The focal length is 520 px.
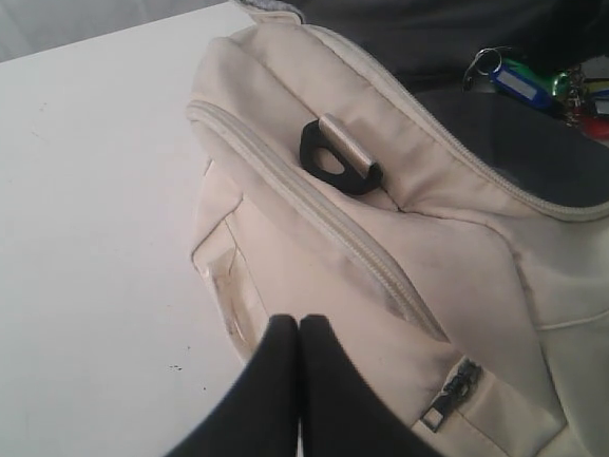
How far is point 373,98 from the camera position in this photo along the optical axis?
258mm

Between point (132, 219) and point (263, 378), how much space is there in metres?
0.403

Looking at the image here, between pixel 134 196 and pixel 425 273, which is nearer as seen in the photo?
pixel 425 273

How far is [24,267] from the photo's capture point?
442 millimetres

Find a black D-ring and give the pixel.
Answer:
(337, 158)

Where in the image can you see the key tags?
(546, 84)

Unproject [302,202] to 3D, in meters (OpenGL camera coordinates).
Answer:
(-0.001, 0.011, -0.223)

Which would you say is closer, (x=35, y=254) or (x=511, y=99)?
(x=511, y=99)

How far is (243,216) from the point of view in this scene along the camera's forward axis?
0.400 metres

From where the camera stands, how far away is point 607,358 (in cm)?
20.3

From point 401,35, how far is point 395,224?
243 millimetres

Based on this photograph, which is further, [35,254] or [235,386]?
[35,254]

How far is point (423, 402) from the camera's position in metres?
0.284

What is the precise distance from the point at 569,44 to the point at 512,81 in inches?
2.78

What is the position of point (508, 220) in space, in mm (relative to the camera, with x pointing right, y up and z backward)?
(80, 3, -207)

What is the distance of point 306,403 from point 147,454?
0.300m

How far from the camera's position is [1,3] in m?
0.649

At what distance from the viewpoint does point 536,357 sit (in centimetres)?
19.9

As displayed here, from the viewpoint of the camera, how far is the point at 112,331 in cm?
39.9
